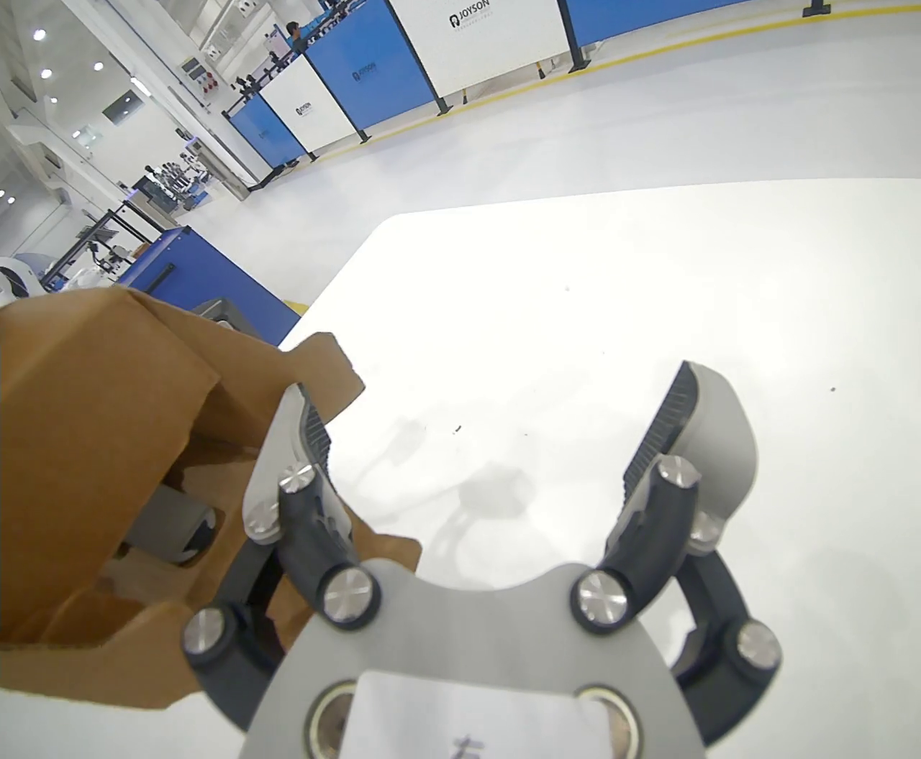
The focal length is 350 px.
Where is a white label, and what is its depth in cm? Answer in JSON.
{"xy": [398, 715], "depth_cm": 4.3}
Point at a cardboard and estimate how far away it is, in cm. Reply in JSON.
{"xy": [123, 394], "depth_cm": 8.0}
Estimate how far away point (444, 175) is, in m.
2.58
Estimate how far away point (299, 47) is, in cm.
350.7
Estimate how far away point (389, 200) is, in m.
2.75
